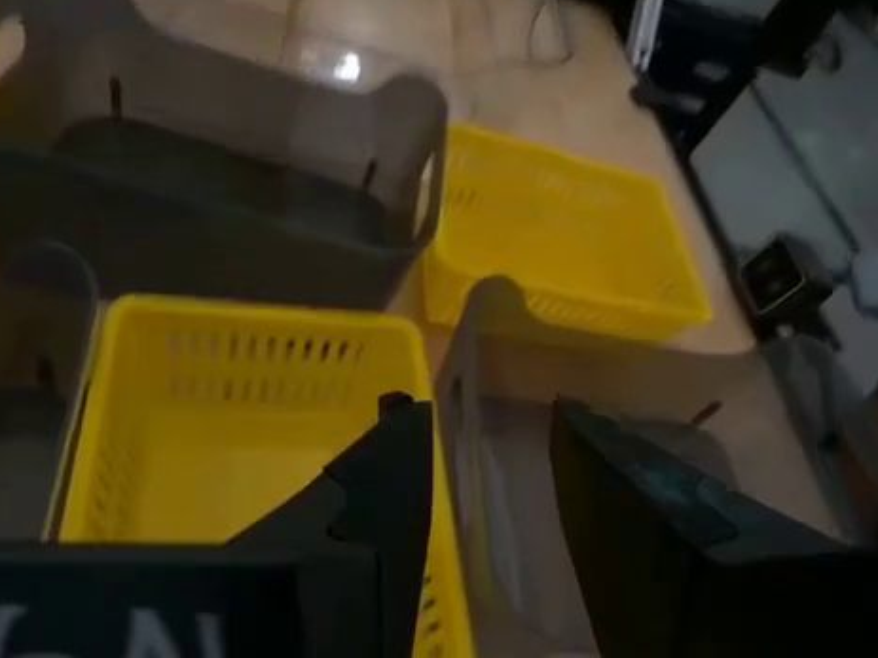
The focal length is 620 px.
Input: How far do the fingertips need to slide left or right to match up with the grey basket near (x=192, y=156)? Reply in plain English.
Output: The arm's lateral step to align the jaws with the grey basket near (x=192, y=156) is 15.6 centimetres left.
